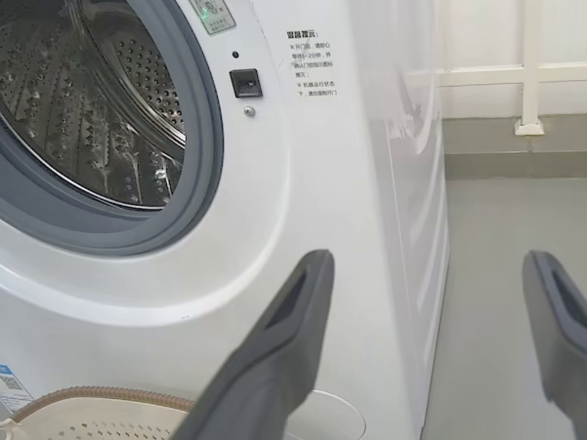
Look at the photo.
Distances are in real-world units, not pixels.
Distance (the point at (134, 397), the point at (440, 424)) = 34.6 cm.
est. distance the point at (389, 388) to the point at (192, 124) = 30.8 cm.
depth to the point at (537, 79) = 95.9 cm.
estimated 3D distance, the point at (70, 104) to the point at (537, 79) = 87.6 cm.
the point at (82, 286) vs the point at (389, 388) closest = The point at (389, 388).
more distant: the point at (70, 104) or the point at (192, 124) = The point at (70, 104).
